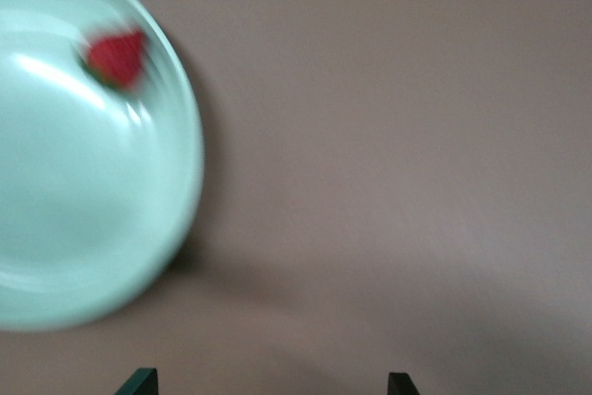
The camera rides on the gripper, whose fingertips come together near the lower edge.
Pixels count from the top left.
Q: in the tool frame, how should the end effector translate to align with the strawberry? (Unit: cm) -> 8.3 cm left and 15.3 cm up
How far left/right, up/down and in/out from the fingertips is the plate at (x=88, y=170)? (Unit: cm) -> 11.0 cm left, 10.0 cm up and 6.7 cm forward
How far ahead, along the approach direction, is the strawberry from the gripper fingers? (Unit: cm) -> approximately 4.4 cm
